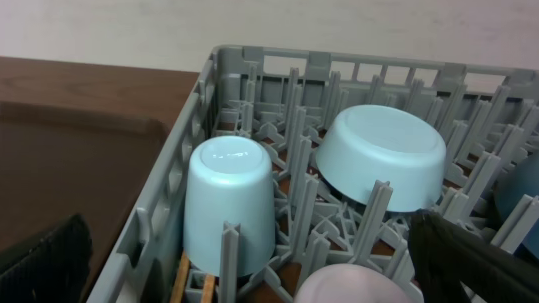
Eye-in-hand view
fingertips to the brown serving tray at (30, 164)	361 mm.
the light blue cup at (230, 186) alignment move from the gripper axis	Left by 8 mm / down by 53 mm.
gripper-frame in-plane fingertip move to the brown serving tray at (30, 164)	Left by 241 mm / down by 125 mm.
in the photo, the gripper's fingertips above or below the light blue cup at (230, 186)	Below.
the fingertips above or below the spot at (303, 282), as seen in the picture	Above.
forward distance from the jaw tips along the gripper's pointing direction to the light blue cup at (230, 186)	99 mm.
